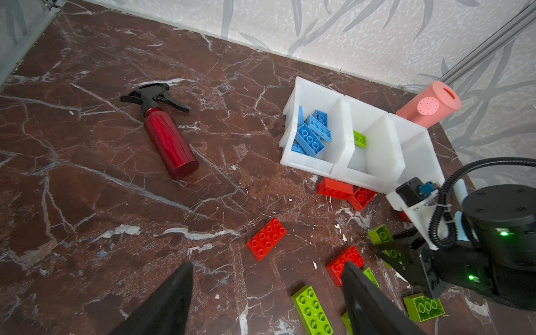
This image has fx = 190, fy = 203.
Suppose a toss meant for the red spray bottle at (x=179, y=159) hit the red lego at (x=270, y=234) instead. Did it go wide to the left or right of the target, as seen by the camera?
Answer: right
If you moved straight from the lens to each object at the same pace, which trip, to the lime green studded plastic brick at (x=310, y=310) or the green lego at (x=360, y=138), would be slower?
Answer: the green lego
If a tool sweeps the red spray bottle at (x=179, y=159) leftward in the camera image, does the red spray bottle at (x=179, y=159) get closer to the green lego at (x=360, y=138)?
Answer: no
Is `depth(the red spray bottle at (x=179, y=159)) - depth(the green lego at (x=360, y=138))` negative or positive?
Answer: negative
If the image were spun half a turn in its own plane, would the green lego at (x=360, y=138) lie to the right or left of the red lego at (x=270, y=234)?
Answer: left
